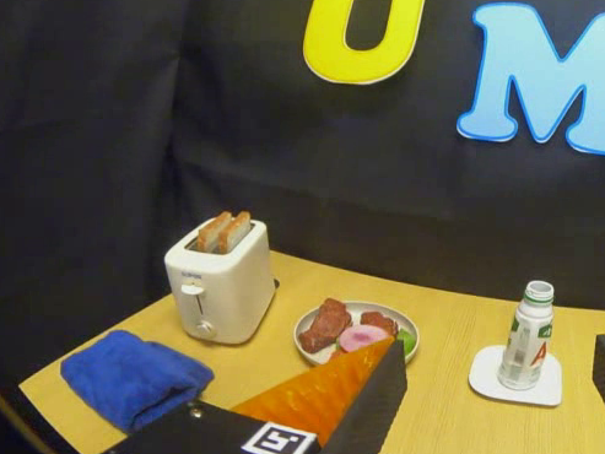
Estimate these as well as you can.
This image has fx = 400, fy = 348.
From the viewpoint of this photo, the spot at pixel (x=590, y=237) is 59 cm away.
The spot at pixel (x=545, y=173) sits 60 cm from the camera.
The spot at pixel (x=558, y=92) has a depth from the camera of 54 cm.
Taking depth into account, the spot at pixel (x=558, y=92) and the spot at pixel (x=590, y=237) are 32 cm apart.
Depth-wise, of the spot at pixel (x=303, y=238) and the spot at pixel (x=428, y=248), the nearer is the spot at pixel (x=428, y=248).
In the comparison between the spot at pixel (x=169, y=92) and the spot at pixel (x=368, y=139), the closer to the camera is the spot at pixel (x=368, y=139).
